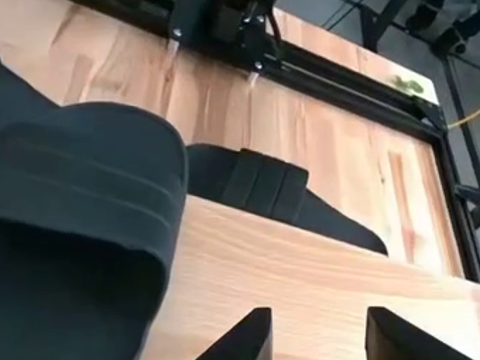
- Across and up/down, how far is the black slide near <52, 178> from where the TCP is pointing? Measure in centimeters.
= left by 10.1, up by 1.9
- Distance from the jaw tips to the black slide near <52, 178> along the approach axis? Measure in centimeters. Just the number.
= 8.1
